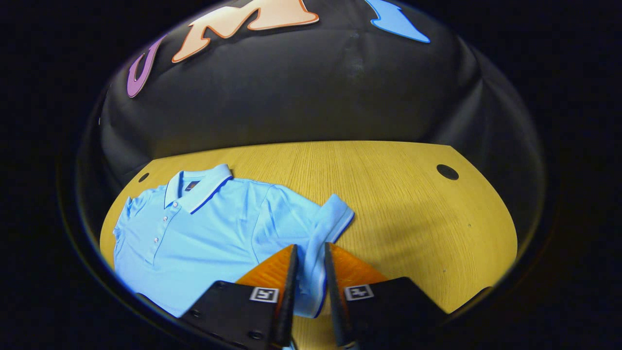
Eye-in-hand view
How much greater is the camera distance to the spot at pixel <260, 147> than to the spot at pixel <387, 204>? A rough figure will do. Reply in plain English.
Estimated 17 cm.
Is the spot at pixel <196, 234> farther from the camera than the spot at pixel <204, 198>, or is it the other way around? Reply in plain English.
That's the spot at pixel <204, 198>.
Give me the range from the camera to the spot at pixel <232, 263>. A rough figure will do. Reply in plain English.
Around 13 cm.
